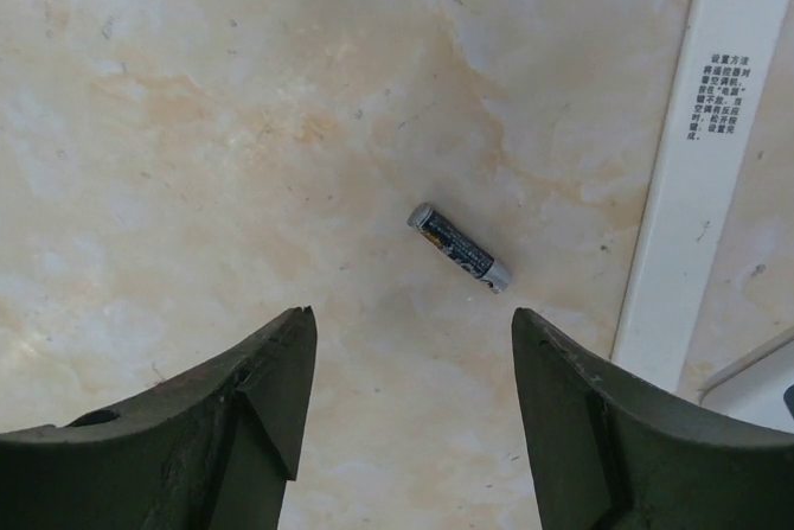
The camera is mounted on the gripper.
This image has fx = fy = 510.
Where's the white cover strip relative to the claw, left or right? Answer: right
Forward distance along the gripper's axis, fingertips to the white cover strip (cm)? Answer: I'd say 5.2 cm.
